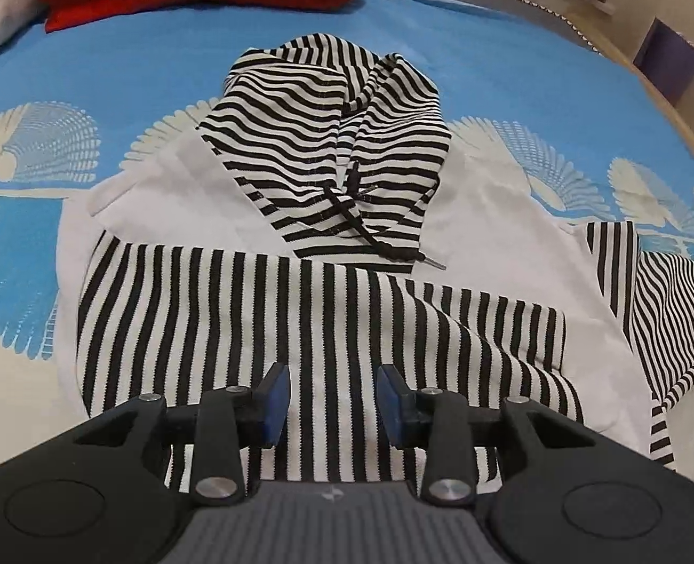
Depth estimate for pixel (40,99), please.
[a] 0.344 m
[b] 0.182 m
a
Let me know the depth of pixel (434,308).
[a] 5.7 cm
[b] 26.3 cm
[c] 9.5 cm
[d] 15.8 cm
b
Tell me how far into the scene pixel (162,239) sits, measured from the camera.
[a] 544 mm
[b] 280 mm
b
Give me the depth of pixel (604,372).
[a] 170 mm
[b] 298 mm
b
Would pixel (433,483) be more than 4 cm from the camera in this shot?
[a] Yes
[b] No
a
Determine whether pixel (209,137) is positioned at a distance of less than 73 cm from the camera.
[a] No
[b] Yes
b
